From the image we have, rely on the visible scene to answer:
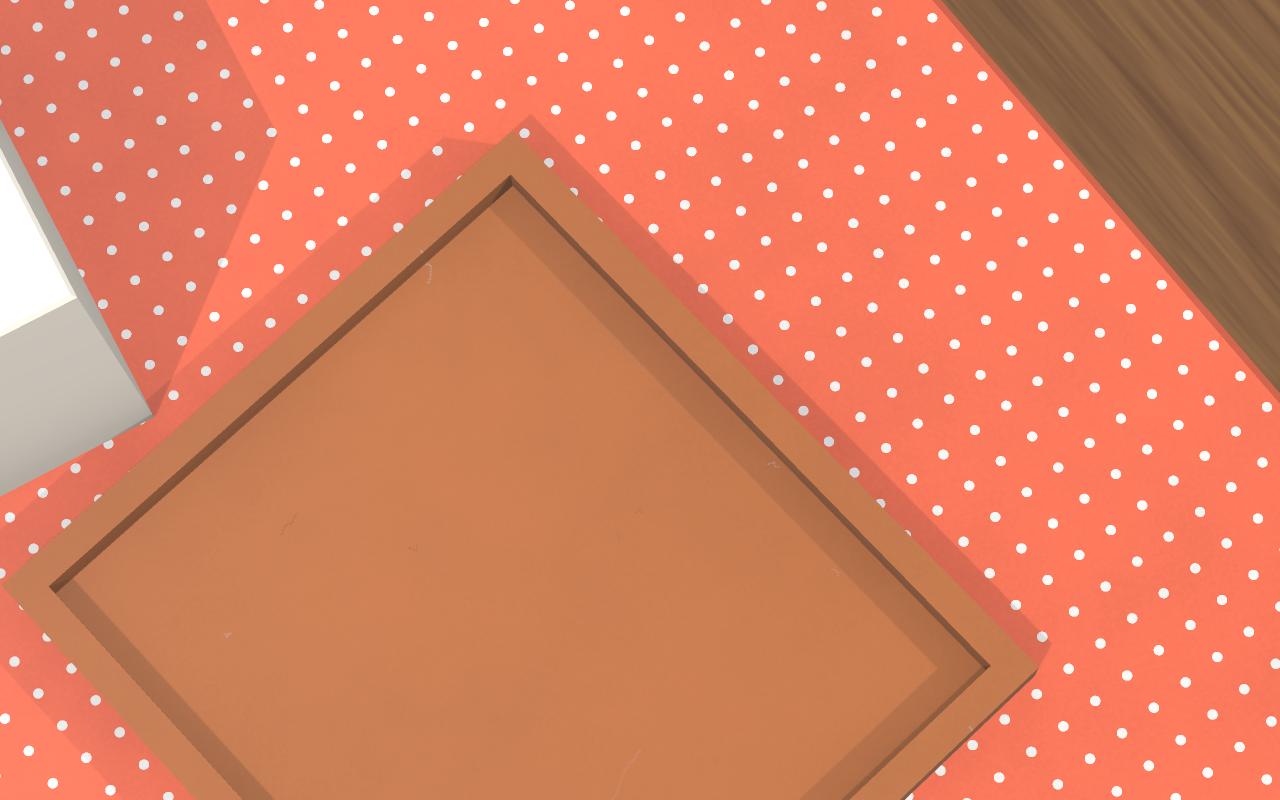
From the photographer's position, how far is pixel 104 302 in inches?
27.63

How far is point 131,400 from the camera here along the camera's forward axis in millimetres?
678

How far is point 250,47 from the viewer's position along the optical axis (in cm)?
71.5

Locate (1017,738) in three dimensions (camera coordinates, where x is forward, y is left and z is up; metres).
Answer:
(0.676, -0.073, -0.066)

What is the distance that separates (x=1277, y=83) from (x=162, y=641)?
77.6 centimetres

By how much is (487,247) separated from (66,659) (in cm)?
11.7

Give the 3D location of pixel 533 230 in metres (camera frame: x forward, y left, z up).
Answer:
(0.701, 0.021, 0.034)

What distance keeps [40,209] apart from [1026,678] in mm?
208

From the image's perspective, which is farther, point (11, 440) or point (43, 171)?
point (43, 171)

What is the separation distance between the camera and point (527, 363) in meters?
0.69

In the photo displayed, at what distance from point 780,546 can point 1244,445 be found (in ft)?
0.31

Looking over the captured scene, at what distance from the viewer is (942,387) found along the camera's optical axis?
27.32 inches

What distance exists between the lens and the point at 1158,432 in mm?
691

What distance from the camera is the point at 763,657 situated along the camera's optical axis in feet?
2.23

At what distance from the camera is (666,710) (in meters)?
0.68

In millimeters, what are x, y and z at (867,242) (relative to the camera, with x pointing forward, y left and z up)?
(702, -46, 32)

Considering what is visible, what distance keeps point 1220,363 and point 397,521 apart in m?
0.17

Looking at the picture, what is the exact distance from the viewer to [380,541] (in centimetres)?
68.5
